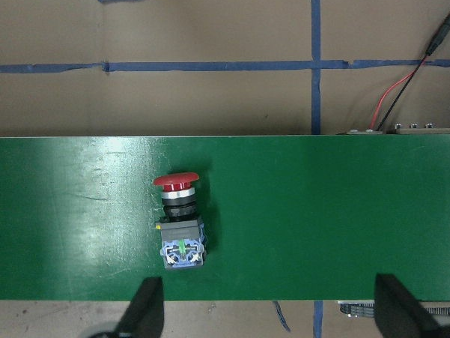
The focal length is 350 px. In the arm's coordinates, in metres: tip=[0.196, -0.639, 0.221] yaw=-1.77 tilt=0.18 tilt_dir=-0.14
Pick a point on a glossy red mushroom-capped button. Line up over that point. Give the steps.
Glossy red mushroom-capped button: pixel (174, 182)
Where the gripper would land: (257, 233)
Gap right in the picture ≈ -0.071 m
Gap up in the picture ≈ 0.048 m
Picture right, in the arm's axes = (cos(yaw), sin(yaw)) = (cos(-1.77), sin(-1.77)) = (-0.198, -0.980)
Picture up, in the arm's axes = (-sin(yaw), cos(yaw)) = (0.980, -0.198)
Move = gap right × picture right + gap up × picture up = -0.071 × (-0.198, -0.980) + 0.048 × (0.980, -0.198) = (0.061, 0.060) m
Target = tip + move = (0.196, -0.639) + (0.061, 0.060) = (0.257, -0.579) m
Distance to move = √(0.061² + 0.060²) = 0.086 m
Lined up before the move (within 0.02 m)? 0.086 ≥ 0.02, so no
